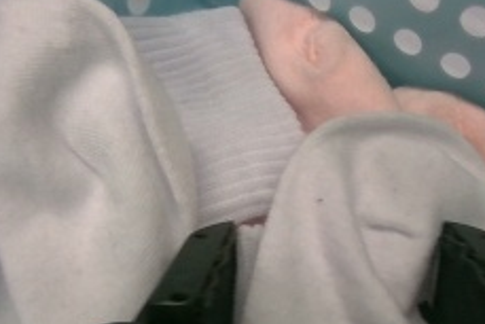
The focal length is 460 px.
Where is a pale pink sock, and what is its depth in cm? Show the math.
Position in the image: (325, 73)
Edges: (273, 80), (347, 34)
Apparent span = √((347 - 273)² + (80 - 34)²) = 87 px
Real span ≈ 2.4 cm
Distance = focal length × real span / apparent span = 460 × 2.4 / 87 = 12.7 cm
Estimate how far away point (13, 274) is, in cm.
9.7
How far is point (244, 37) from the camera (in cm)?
13.3
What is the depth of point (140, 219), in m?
0.095
